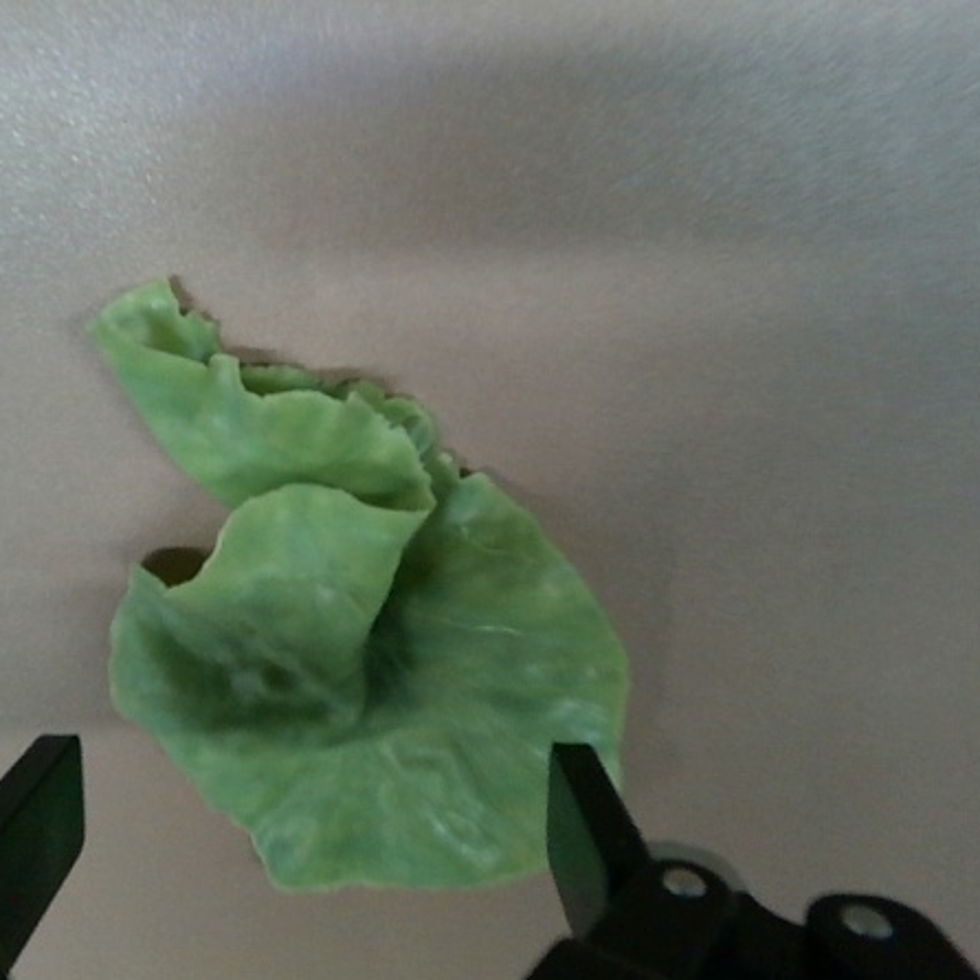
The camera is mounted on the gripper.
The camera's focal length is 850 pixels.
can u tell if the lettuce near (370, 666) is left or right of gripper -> right
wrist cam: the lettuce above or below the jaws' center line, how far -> up by 0.020 m
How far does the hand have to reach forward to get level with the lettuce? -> roughly 0.013 m
